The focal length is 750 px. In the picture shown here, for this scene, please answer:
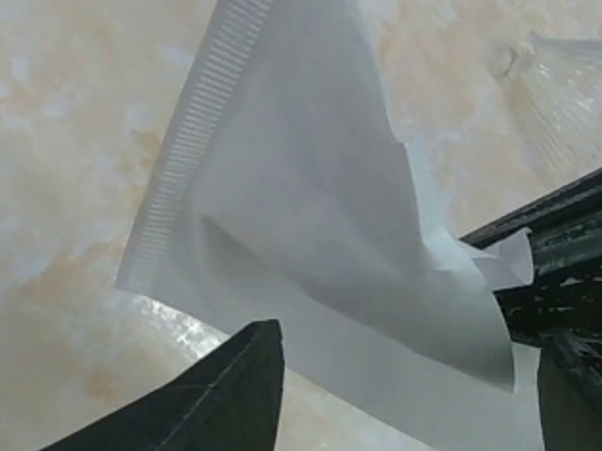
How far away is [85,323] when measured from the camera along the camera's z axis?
33.7cm

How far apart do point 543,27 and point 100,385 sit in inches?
14.89

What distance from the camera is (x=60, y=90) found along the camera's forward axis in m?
0.360

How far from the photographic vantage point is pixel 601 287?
0.133m

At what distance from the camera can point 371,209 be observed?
0.439 ft

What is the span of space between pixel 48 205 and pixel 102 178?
1.05 inches

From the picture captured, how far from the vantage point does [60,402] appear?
324 mm

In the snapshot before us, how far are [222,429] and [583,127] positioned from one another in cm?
46.1

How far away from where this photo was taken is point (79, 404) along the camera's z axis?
12.87 inches

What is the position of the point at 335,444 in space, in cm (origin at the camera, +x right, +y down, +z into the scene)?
(1.7, 10.9, 36.9)

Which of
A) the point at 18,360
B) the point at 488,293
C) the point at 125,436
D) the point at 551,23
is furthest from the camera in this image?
the point at 551,23

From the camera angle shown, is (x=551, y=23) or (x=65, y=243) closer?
(x=65, y=243)

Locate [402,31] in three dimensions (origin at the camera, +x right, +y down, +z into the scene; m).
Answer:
(0.063, -0.119, 0.458)

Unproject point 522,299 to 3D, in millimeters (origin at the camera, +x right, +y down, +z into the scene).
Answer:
(43, 14, 139)

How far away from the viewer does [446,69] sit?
464 millimetres

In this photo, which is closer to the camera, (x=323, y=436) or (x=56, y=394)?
(x=56, y=394)

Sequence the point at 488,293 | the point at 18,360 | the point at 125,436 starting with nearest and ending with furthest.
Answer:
the point at 125,436, the point at 488,293, the point at 18,360

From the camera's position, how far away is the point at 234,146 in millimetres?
142

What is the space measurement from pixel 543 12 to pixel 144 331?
359 mm

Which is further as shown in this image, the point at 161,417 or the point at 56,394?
the point at 56,394

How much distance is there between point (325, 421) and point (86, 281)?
5.16 inches

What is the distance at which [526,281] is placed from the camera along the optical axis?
5.32 inches

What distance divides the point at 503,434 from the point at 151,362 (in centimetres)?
21.6
